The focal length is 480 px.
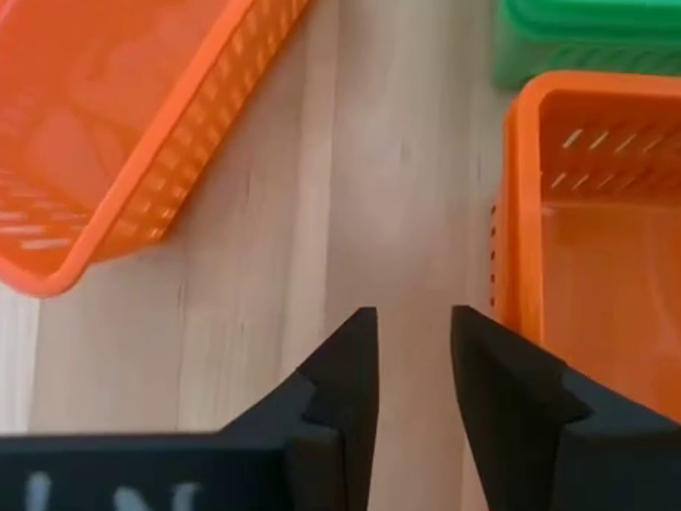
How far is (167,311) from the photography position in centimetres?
16.4

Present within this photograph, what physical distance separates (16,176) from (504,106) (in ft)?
0.55

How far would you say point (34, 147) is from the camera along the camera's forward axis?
166 mm

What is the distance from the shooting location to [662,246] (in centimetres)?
15.0

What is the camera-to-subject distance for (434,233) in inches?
6.51

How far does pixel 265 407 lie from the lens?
0.209 feet

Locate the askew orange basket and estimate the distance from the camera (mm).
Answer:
(82, 110), 167 mm

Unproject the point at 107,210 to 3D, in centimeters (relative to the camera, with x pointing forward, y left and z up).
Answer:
(11.2, 5.3, 1.0)

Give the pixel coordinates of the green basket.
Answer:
(670, 34)

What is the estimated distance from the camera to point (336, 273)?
164 mm

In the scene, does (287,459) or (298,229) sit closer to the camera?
(287,459)

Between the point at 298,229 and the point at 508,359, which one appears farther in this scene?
the point at 298,229

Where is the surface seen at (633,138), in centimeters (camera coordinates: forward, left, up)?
(10.9, -7.1, 2.8)

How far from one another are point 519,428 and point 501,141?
4.81 inches

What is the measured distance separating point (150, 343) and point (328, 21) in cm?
13.0

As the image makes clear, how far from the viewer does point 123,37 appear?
170 millimetres

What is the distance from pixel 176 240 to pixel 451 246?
0.310ft

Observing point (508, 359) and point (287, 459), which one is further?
point (508, 359)

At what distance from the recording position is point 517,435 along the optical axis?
0.236ft
